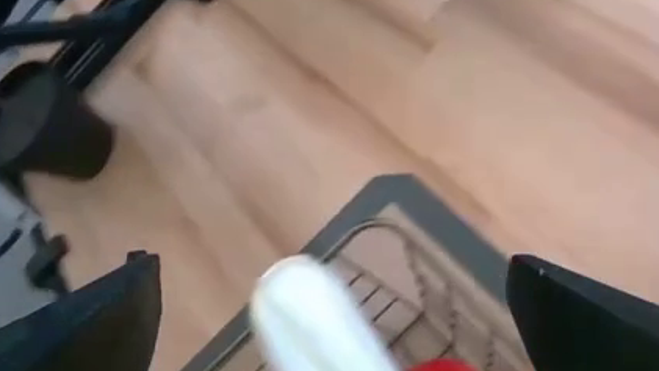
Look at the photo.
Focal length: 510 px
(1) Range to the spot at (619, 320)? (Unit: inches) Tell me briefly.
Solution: From where the picture was taken, the spot at (619, 320) is about 3.1 in away.
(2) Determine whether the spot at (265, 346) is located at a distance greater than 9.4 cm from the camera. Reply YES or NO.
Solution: YES
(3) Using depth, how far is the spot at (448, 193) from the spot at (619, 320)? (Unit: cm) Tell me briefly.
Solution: The distance of the spot at (448, 193) from the spot at (619, 320) is about 31.4 cm.
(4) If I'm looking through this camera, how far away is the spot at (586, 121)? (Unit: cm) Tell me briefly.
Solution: The spot at (586, 121) has a depth from the camera of 36.9 cm.
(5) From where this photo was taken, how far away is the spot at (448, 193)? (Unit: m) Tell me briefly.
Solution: In this image, the depth of the spot at (448, 193) is roughly 0.388 m.
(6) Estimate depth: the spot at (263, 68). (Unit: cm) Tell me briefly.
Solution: The depth of the spot at (263, 68) is 50.7 cm.
